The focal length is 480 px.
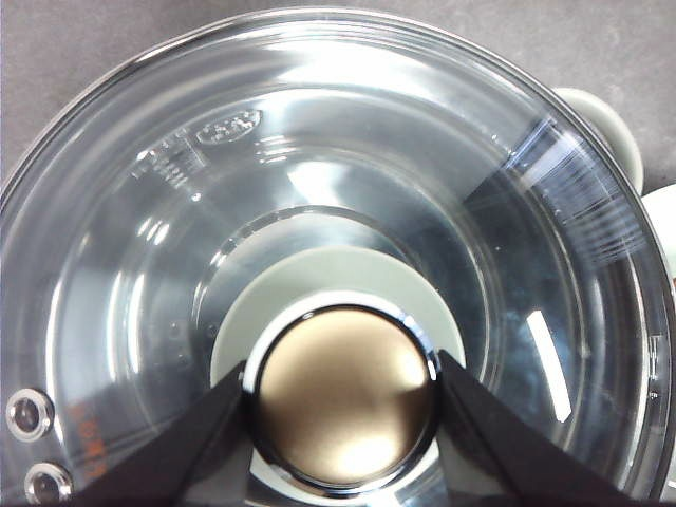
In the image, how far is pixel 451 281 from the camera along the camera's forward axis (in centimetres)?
26.2

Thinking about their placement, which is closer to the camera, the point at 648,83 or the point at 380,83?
the point at 380,83

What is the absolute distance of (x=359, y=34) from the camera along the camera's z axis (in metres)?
0.173

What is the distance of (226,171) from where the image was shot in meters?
0.236

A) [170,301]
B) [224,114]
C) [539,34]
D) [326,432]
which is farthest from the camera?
[539,34]

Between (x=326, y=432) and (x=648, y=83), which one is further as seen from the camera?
(x=648, y=83)

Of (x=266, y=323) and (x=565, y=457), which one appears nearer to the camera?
(x=565, y=457)

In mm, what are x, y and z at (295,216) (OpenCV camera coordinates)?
(-30, -20, 256)

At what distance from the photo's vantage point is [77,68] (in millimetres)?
299

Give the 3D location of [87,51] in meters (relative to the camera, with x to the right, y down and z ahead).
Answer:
(-0.165, -0.126, 0.301)

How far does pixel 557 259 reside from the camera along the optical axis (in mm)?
202

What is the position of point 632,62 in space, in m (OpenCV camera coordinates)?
(0.200, -0.136, 0.344)

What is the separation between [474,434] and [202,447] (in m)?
0.048

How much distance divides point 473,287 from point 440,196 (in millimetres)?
52

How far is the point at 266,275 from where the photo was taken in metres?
0.134

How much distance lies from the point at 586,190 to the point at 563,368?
0.074m

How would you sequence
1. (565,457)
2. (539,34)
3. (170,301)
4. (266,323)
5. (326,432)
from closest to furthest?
(565,457) → (326,432) → (266,323) → (170,301) → (539,34)

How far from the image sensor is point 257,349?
10.8 centimetres

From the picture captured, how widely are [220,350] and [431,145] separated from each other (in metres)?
0.131

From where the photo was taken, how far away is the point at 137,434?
204mm

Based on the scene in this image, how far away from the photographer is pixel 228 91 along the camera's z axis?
0.603 ft

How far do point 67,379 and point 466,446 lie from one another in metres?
0.154

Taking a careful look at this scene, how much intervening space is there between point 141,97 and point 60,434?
12.3 cm
